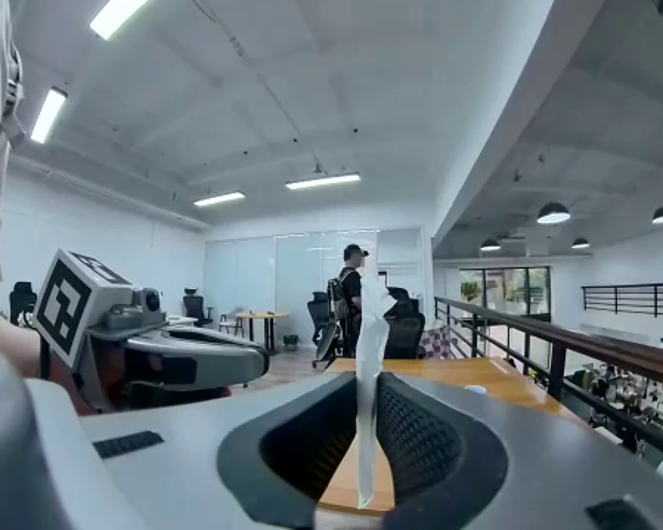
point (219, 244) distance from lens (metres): 5.48
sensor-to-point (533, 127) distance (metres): 2.20
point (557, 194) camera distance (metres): 3.61
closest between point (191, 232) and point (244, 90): point (244, 90)
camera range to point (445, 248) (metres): 5.83
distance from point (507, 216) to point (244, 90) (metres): 6.98
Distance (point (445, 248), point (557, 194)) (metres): 3.36
